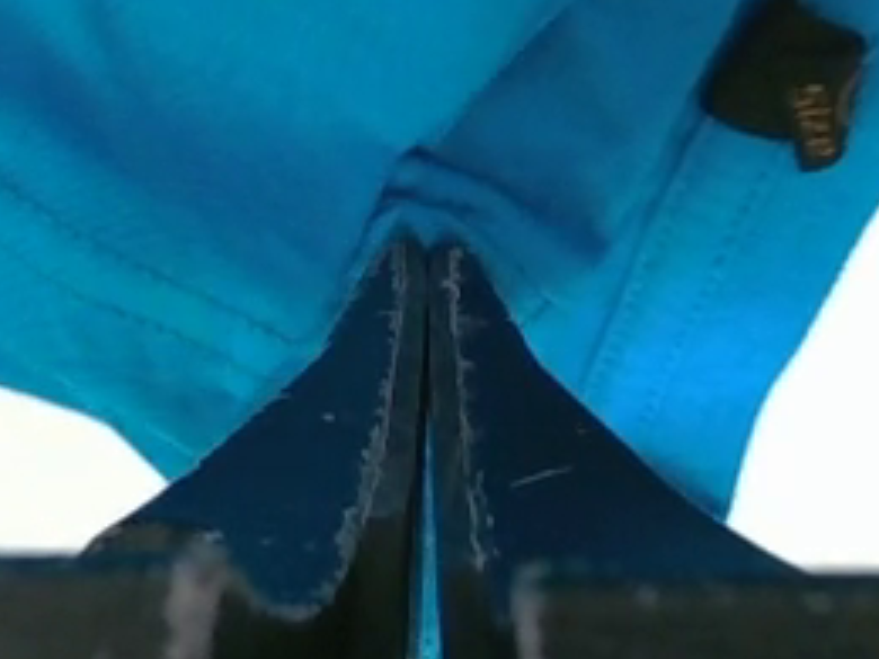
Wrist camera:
To slide the small black tag at (789, 76) toward the centre of the photo, which side of it should you push on, left or right?
Answer:
right
If the small black tag at (789, 76) were shoved to the left across the picture, would it head toward the edge or the middle?
Answer:
the middle
